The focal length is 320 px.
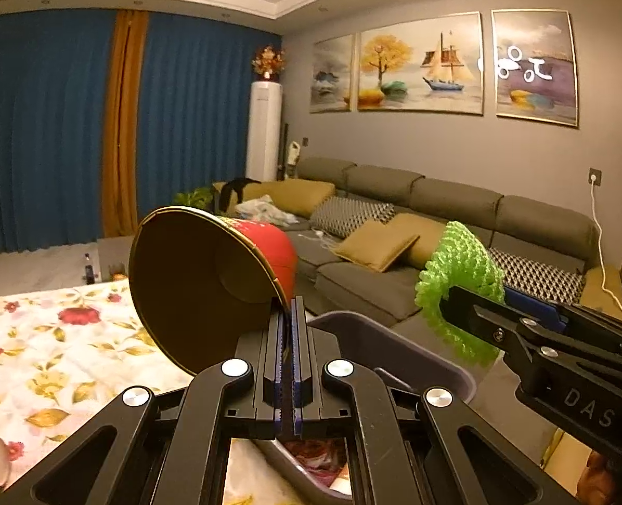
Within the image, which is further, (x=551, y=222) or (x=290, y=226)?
(x=290, y=226)

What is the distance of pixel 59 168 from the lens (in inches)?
87.69

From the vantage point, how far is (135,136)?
2.639 m

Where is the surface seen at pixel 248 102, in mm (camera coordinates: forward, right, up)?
(3289, -698, 1715)

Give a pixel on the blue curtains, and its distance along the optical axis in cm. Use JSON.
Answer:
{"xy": [47, 127], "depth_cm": 202.1}

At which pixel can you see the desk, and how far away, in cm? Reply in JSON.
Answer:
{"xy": [47, 314], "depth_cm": 39.2}

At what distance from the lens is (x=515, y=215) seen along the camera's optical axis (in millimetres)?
1582

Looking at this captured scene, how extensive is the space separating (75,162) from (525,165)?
3714mm

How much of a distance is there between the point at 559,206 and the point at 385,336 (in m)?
1.831

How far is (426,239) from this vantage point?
5.814ft

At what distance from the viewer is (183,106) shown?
2.856m

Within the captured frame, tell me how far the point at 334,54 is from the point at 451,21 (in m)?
1.321

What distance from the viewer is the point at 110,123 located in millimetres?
2442

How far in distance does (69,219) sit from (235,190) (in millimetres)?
1732

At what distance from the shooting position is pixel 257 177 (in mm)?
3381

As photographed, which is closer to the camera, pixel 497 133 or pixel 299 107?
pixel 497 133

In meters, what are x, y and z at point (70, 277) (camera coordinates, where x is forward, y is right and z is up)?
(1.943, -1.861, -0.233)

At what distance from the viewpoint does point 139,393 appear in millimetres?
66

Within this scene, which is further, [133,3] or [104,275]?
[133,3]
